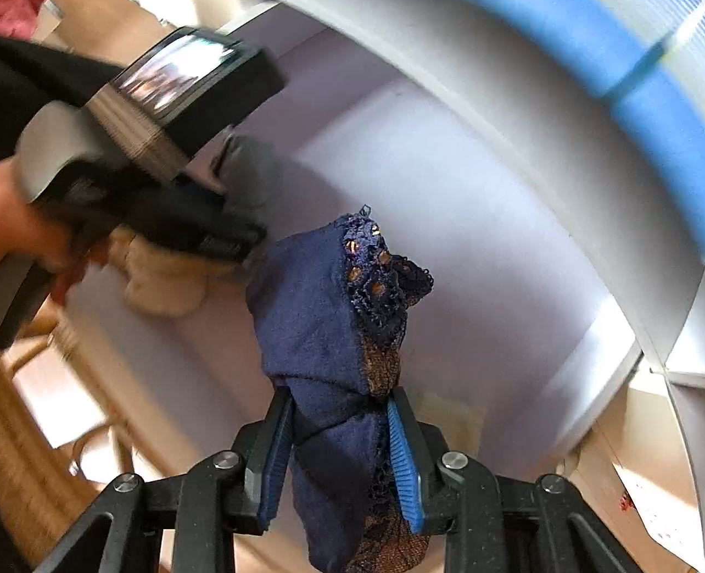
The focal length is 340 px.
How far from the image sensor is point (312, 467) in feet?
0.336

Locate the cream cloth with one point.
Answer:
(165, 280)

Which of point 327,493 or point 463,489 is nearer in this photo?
point 463,489

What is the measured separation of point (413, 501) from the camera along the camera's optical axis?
6.8 cm

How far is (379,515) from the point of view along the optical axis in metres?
0.100

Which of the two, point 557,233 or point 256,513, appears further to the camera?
point 557,233

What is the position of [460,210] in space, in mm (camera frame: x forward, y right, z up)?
(300, 101, 72)

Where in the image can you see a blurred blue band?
(676,60)

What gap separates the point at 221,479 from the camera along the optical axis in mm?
66

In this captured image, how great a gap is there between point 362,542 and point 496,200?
0.990ft

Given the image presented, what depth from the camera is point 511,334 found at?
0.940ft

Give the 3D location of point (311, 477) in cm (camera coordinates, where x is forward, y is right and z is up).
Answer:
(10.2, -1.4, -6.5)

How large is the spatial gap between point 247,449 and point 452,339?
236 mm

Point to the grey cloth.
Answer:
(250, 170)

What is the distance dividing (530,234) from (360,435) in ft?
0.916

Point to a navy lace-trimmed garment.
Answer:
[324,307]

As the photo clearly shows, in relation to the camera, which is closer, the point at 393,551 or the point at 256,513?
the point at 256,513

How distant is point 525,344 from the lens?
28.5cm

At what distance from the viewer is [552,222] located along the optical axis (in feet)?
0.981

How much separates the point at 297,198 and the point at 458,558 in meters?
0.297

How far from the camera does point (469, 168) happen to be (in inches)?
12.02
